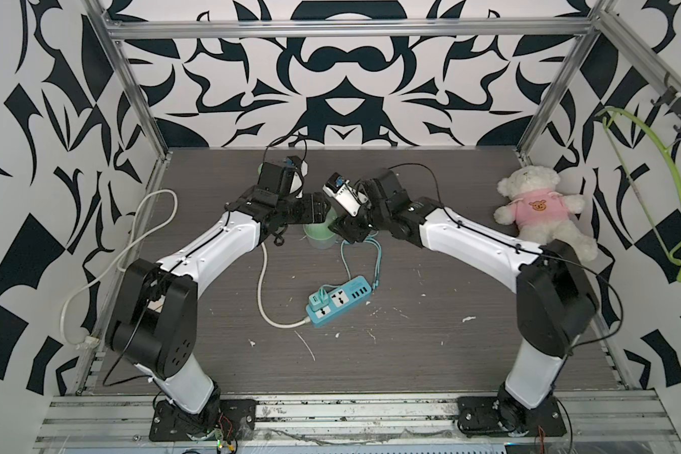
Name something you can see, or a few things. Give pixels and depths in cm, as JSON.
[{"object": "teal usb power adapter", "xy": [317, 300], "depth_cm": 82.9}, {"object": "green toy bow", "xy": [606, 114], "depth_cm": 90.6}, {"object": "teal power strip", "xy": [352, 294], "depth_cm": 88.7}]
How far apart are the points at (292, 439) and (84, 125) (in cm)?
81.5
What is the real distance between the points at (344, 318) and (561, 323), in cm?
48.9
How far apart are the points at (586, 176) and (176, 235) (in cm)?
108.2
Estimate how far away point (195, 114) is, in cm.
115.3
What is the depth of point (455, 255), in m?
0.595
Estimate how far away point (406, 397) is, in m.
0.785
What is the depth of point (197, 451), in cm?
71.7
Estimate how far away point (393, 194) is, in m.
0.692
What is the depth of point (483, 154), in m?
1.246
